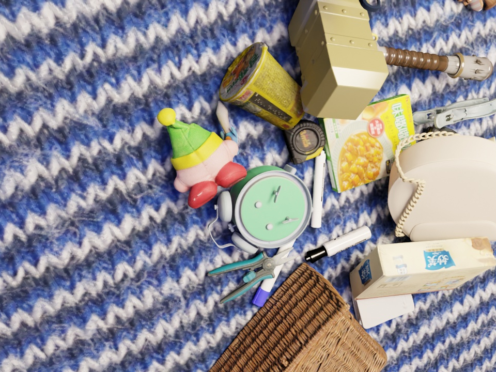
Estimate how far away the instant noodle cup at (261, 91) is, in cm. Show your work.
Opposite edges: (224, 75), (304, 113)
Actual size ~ 13.0 cm
Apparent size = sqrt((304 - 224)**2 + (113 - 75)**2) = 89 px
Focal length ~ 470 px
Depth = focal length * actual size / apparent size = 470 * 13.0 / 89 = 68.7 cm
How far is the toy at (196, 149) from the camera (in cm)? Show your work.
Opposite edges: (168, 108), (198, 208)
Actual size ~ 14.9 cm
Apparent size = sqrt((198 - 168)**2 + (208 - 108)**2) = 104 px
Depth = focal length * actual size / apparent size = 470 * 14.9 / 104 = 67.3 cm
